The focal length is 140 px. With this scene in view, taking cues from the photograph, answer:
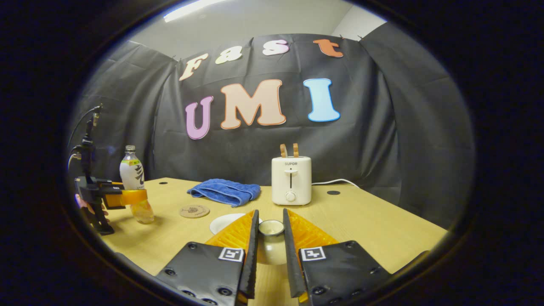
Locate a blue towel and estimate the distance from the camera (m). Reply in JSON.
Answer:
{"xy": [225, 191], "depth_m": 0.460}

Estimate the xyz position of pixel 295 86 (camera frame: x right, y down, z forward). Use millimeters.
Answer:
(128, -448, 687)

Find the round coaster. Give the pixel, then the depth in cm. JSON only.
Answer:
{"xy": [194, 211], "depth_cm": 32.9}

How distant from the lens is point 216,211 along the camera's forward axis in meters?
0.355

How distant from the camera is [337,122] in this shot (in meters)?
0.627

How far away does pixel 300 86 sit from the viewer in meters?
0.685

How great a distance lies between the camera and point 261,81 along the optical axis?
71.7cm

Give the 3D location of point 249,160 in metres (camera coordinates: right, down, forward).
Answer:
(-0.129, 0.029, 0.739)

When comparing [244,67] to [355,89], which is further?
[244,67]

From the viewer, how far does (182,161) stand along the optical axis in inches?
31.29

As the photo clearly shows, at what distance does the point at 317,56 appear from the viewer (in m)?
0.659

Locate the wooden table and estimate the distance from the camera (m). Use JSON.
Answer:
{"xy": [374, 225], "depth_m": 0.202}

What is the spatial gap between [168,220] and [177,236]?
9.2 centimetres

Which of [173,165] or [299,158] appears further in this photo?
[173,165]

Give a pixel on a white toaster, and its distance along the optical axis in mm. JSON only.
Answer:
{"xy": [291, 180], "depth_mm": 409}

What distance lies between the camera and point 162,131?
81.8 cm

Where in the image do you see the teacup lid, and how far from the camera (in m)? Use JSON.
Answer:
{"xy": [271, 231], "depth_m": 0.113}

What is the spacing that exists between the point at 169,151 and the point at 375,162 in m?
1.306

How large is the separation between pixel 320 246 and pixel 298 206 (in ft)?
1.206

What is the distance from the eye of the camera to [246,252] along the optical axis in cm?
6.8

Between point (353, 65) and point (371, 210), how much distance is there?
0.919 meters

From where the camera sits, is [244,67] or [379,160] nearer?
[379,160]
